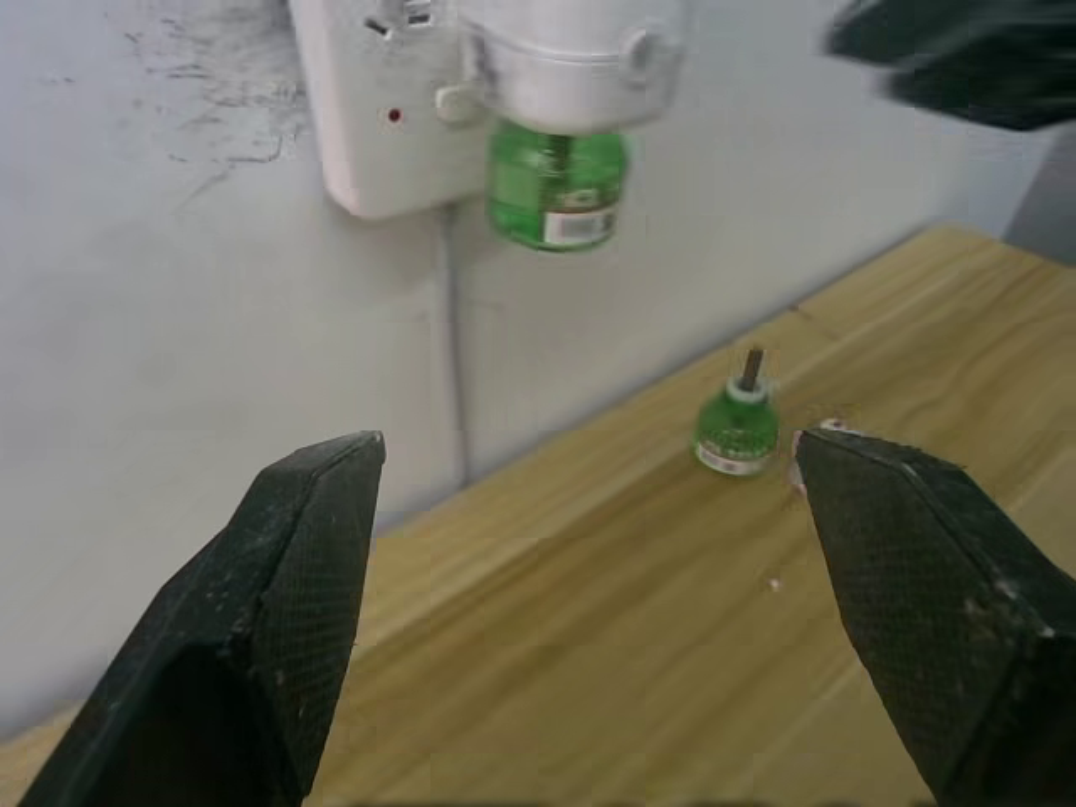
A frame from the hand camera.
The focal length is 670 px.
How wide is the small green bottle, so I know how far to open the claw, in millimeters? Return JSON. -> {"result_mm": 40}
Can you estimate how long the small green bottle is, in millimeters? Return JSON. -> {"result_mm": 69}
